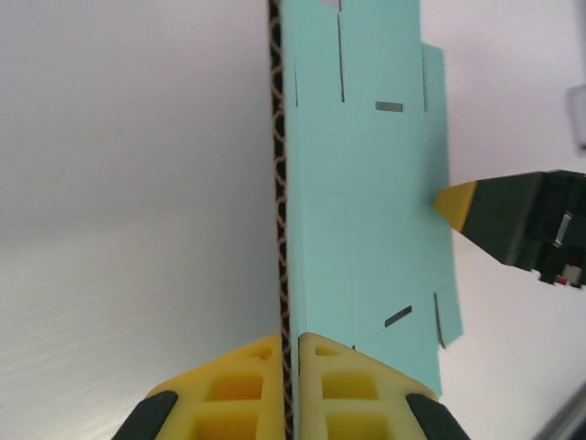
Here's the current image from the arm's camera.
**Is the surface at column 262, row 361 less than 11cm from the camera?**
yep

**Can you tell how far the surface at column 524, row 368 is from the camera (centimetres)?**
36.8cm

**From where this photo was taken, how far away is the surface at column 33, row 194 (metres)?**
0.161m

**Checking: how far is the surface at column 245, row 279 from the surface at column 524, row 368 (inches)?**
13.1in

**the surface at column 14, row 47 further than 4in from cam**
yep

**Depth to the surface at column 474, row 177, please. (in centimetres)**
34.5cm

